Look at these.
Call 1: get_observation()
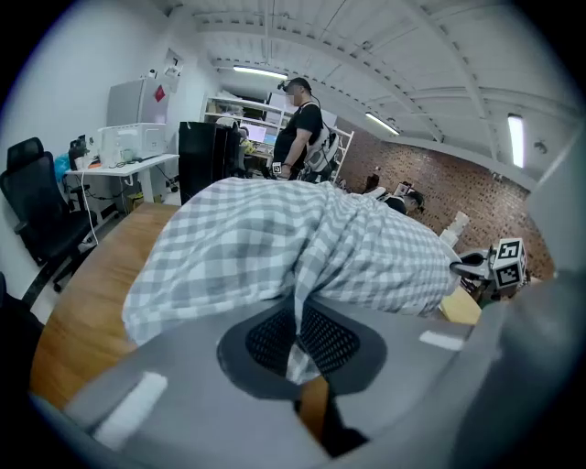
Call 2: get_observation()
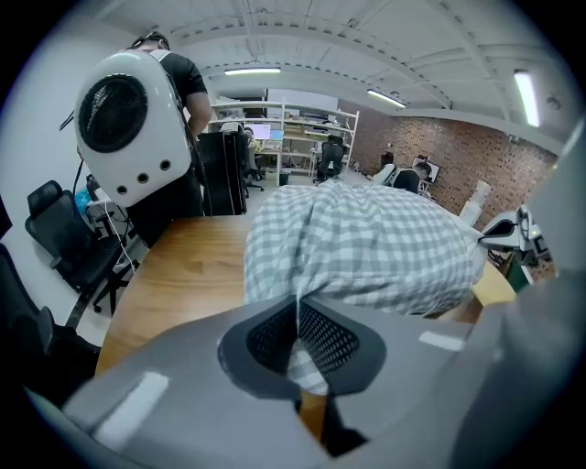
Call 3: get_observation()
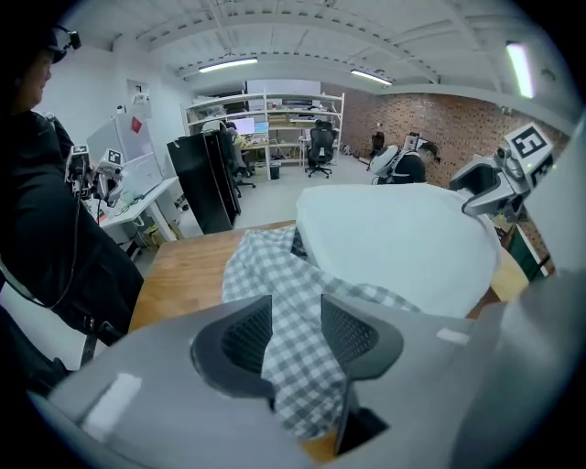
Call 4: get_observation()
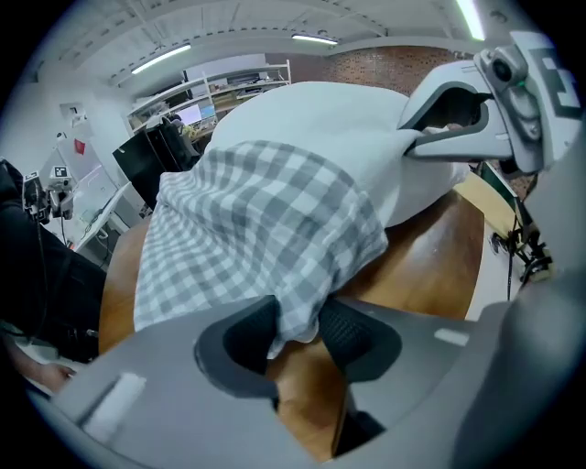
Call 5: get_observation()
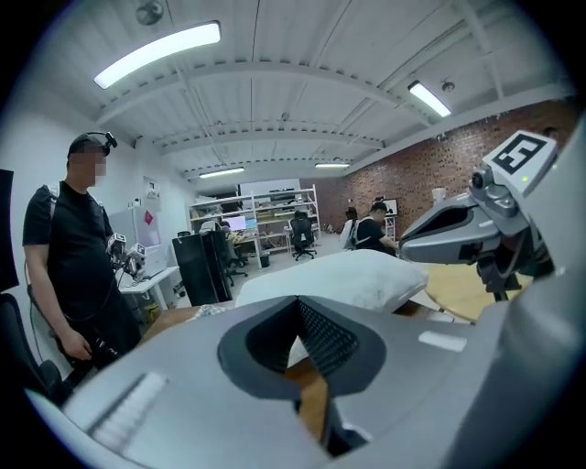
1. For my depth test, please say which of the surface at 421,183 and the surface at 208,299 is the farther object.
surface at 421,183
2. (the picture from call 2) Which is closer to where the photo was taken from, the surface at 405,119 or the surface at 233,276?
surface at 233,276
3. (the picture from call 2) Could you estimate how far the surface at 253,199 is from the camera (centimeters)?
216.9
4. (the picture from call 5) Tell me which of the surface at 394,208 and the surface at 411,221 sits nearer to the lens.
surface at 411,221
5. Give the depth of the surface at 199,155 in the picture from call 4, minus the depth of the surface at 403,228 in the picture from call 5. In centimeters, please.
-157.7
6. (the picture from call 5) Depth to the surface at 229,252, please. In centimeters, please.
226.5
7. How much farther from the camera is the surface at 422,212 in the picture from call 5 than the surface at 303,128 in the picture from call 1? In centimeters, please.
178.6
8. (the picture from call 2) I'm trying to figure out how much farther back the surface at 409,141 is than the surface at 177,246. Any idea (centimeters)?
284.2
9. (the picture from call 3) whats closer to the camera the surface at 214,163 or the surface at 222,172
surface at 214,163
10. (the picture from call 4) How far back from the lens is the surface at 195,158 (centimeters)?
163.2
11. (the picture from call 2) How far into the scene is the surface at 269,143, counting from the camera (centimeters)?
261.1
